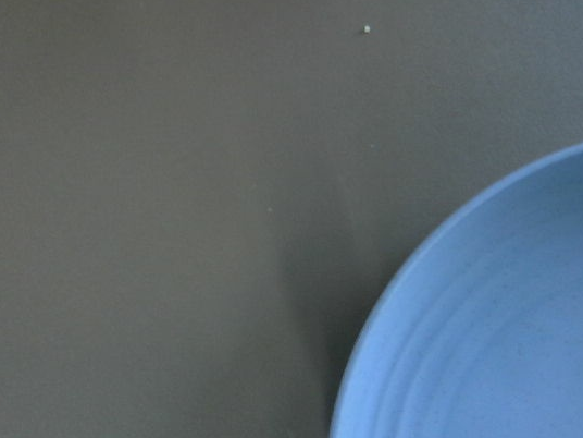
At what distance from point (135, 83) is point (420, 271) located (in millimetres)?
112

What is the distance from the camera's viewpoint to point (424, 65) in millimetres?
172

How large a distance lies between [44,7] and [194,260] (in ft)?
0.32

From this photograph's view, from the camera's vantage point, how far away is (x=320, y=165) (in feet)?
0.56

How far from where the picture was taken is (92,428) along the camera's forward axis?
16.7 centimetres

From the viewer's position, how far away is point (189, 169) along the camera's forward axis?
0.17 m

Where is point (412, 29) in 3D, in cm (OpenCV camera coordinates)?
(4.1, -6.4, 17.2)

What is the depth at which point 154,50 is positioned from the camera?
16.7 cm

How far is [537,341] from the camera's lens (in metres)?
0.17

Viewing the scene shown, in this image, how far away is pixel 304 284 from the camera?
170 mm

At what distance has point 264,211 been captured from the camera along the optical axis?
169 mm

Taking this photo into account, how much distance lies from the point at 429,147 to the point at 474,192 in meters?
0.02

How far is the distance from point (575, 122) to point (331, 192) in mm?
89

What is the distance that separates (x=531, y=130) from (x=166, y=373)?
0.487ft

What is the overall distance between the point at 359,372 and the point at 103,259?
0.299 ft

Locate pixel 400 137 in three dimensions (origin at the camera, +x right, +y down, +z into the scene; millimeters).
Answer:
(37, -27, 172)

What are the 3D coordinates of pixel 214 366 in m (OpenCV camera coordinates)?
(-0.026, 0.049, 0.169)

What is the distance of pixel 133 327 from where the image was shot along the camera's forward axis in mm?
167
